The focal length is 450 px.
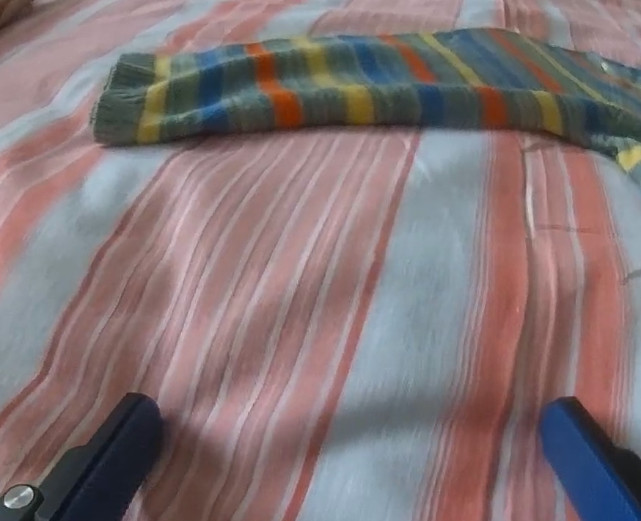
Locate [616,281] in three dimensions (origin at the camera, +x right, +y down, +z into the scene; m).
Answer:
(0.103, 0.007, 0.135)

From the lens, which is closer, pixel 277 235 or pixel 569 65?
pixel 277 235

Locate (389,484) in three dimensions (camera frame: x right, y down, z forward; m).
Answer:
(0.016, 0.053, 0.097)

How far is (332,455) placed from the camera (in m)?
0.102

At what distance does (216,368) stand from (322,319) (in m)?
0.032

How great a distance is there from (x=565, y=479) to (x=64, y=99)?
26.7 centimetres

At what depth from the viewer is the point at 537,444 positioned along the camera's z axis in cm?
10.2

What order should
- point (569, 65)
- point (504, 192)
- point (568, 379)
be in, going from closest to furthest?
point (568, 379) → point (504, 192) → point (569, 65)

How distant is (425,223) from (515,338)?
50 millimetres

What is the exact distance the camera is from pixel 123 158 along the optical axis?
0.560 feet

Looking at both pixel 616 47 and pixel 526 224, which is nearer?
pixel 526 224

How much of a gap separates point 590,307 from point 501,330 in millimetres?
36

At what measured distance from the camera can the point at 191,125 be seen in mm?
181

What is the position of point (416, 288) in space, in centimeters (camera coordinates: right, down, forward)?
(2.8, 0.8, 13.3)

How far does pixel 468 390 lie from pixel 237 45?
0.218m

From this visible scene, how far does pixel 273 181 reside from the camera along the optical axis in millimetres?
164

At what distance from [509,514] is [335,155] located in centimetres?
13.8

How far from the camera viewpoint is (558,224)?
0.500ft

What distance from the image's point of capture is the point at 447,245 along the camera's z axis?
145mm

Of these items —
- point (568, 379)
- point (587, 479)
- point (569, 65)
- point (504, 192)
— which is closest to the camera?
point (587, 479)

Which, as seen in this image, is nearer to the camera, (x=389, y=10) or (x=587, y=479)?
(x=587, y=479)

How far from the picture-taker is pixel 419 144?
0.595ft

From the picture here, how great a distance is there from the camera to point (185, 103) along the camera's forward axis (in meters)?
0.193
